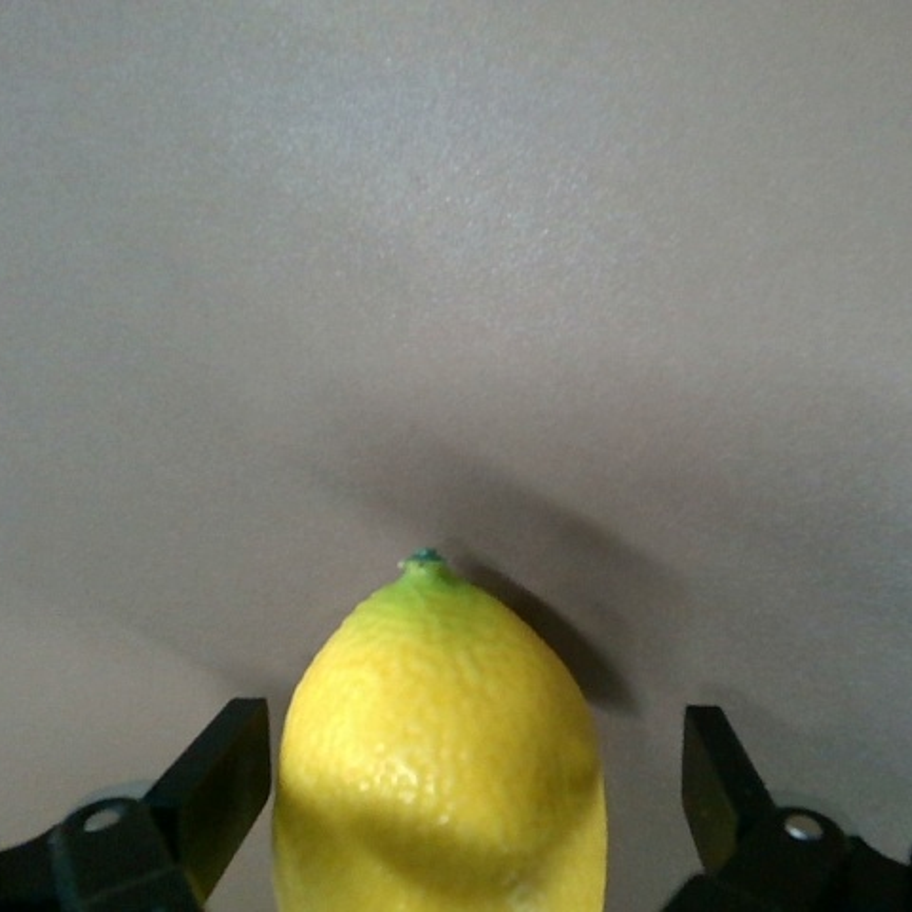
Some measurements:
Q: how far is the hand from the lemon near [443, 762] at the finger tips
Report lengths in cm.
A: 4.7 centimetres
